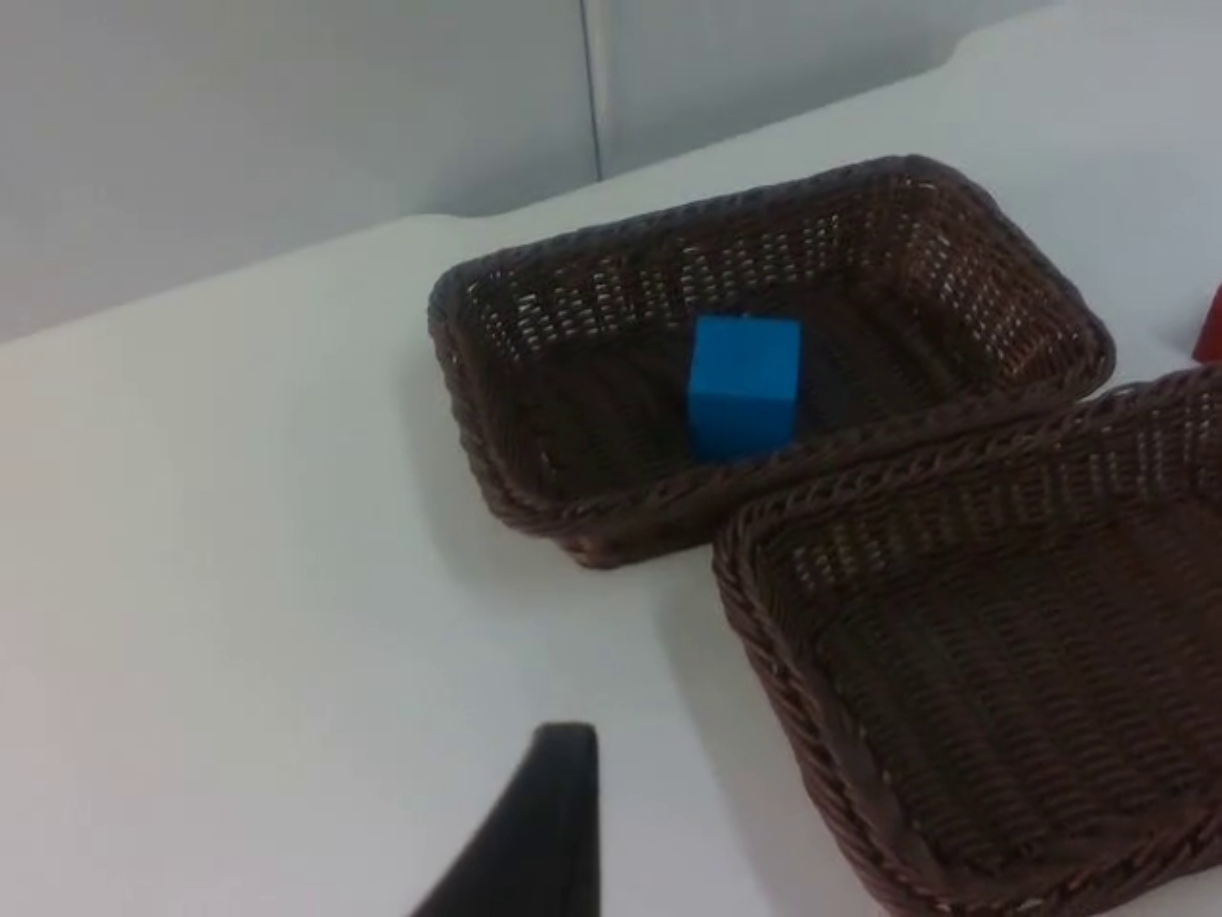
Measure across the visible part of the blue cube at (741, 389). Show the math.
True size ≈ 4.9 cm
Edges: (688, 389), (797, 389)
Size in pixels = 797 − 688 = 109 px
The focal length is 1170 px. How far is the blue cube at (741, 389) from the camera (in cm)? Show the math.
Distance = focal length × true size / size in pixels = 1170 × 4.9 / 109 = 52.6 cm
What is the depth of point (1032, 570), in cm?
51.8
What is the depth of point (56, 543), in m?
0.583
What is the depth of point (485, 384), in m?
0.547
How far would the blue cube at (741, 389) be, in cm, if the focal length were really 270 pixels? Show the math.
Distance = focal length × true size / size in pixels = 270 × 4.9 / 109 = 12.1 cm
